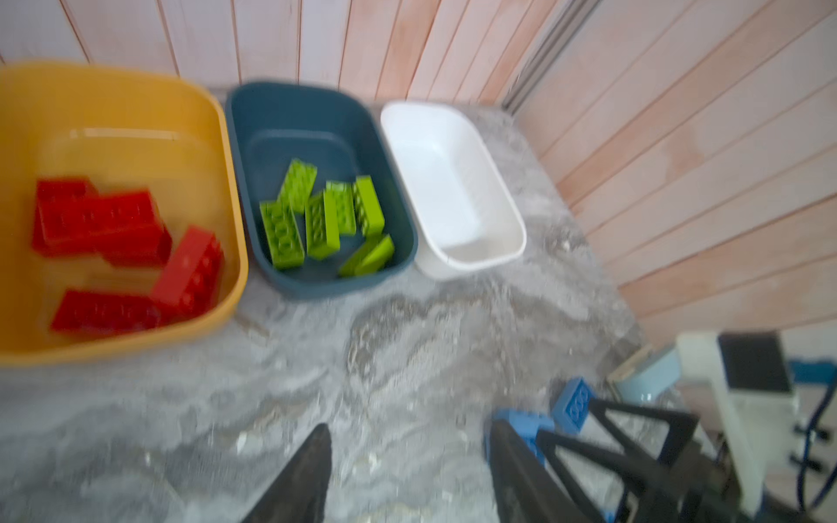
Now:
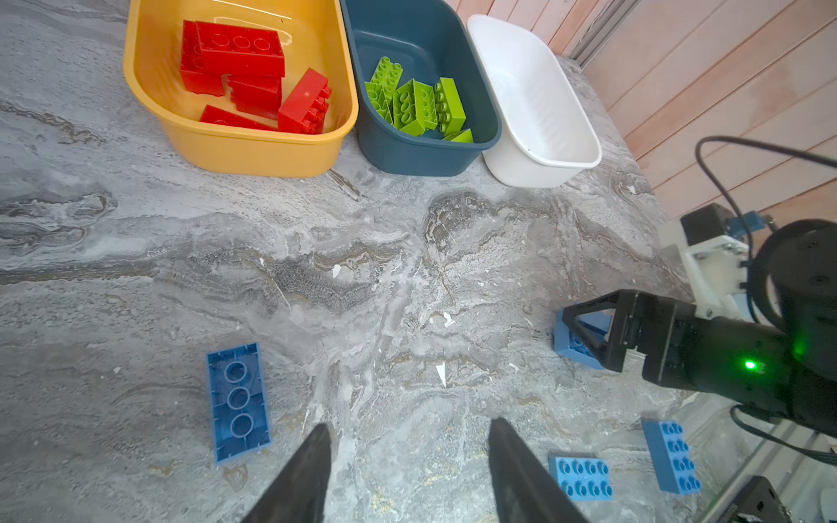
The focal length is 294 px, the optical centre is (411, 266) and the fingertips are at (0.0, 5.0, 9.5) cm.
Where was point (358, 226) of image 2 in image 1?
[268, 376]
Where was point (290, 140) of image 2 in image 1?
[164, 335]
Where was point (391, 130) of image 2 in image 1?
[291, 283]
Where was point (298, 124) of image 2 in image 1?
[175, 307]
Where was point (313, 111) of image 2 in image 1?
[196, 278]
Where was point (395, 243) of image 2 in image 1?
[312, 385]
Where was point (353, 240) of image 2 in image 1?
[261, 397]
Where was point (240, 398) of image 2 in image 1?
out of view
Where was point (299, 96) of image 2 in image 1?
[177, 266]
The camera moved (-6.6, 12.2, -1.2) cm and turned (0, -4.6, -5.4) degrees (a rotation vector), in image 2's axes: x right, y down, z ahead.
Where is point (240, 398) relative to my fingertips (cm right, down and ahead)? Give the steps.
In image 1: out of view, so can't triangulate
Depth by eye ≈ 19.3 cm
Right of the camera ≈ -11.2 cm
Down from the camera ≈ 8.1 cm
From the fingertips = (right, down, depth) - fingertips = (-11.2, 8.1, 19.3) - (0.0, 5.0, 9.5) = (-11.2, 3.1, 9.8) cm
Is that point where the fingertips would close? no
